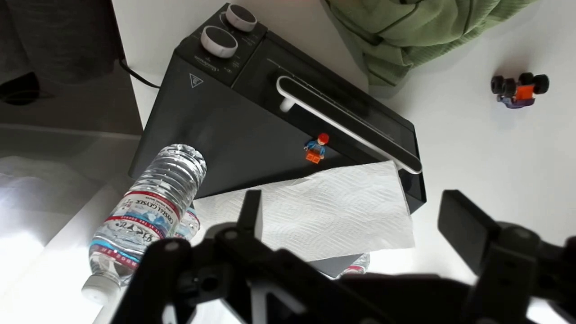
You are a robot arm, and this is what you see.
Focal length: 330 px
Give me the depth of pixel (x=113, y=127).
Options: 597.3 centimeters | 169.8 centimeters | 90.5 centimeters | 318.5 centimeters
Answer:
169.8 centimeters
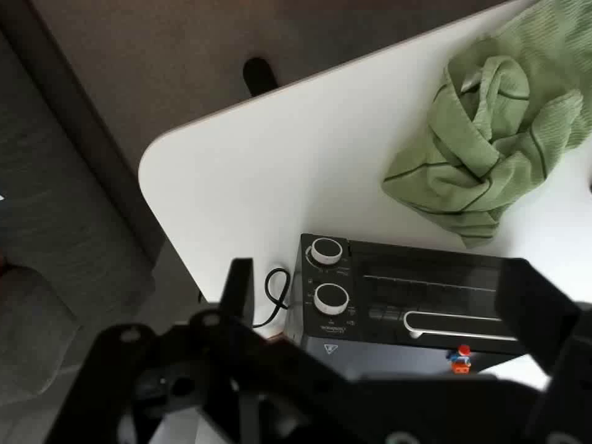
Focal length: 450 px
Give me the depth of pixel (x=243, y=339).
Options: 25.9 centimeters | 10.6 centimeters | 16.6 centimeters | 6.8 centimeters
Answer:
10.6 centimeters
